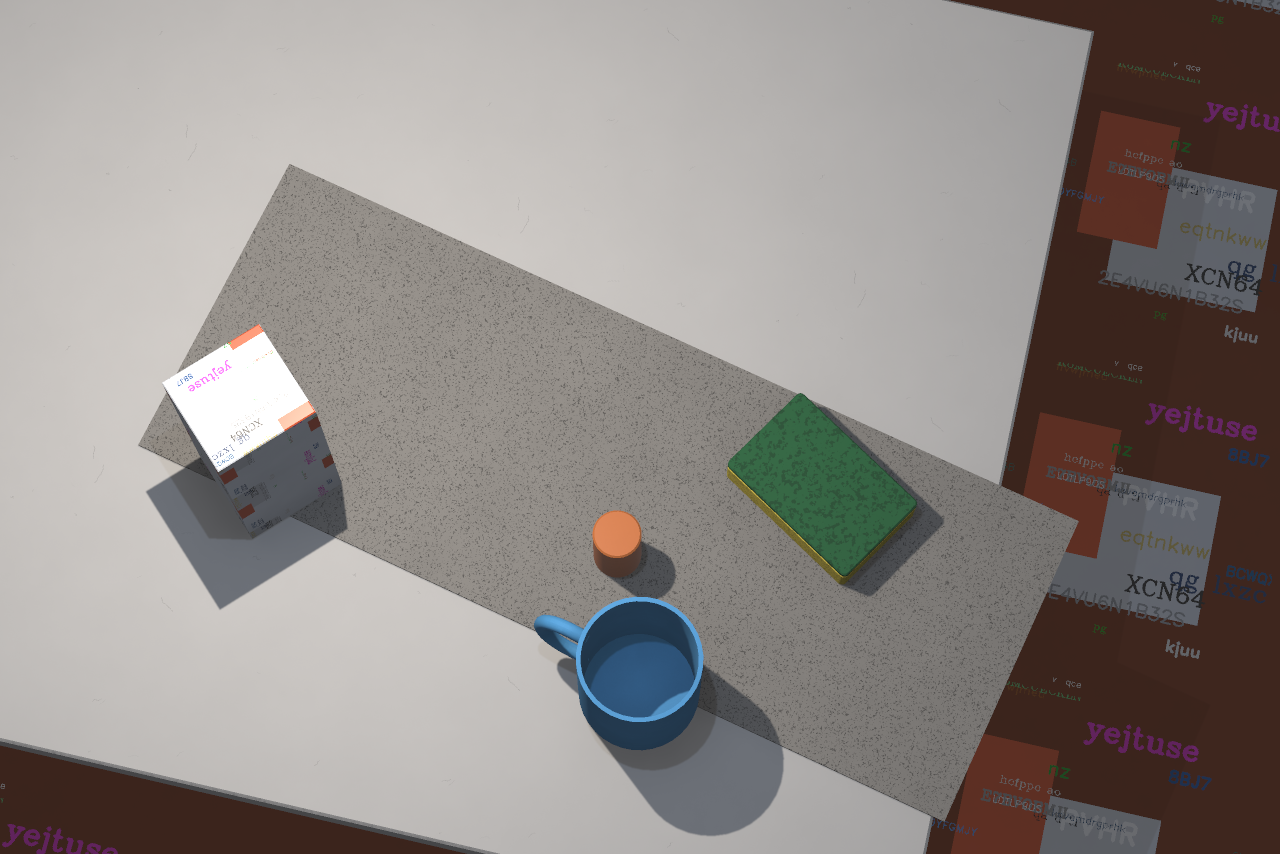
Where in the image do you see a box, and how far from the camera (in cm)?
(254, 430), 192.8 cm

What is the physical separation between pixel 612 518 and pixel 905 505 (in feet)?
0.67

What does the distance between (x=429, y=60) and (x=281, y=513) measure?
35.7 centimetres

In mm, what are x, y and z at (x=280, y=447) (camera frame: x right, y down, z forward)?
(-232, 13, 1953)

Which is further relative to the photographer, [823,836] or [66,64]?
[66,64]

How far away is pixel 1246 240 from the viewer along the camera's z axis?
9.748 ft

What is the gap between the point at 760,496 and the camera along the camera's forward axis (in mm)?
2075

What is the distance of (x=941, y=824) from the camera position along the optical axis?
2815mm

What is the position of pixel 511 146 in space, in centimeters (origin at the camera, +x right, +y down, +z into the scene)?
(-9.3, -20.2, 217.8)

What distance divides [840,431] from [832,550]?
0.278ft

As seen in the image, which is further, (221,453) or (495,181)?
(495,181)

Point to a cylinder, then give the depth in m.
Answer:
(617,543), 2.034 m

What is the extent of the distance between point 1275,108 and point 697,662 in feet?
4.16

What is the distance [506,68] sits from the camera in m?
2.19

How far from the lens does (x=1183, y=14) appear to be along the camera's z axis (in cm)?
303.6

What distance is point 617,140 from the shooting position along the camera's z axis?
7.152ft

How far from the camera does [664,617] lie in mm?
2006

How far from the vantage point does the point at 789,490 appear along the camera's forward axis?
6.808 feet

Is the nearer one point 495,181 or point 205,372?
point 205,372
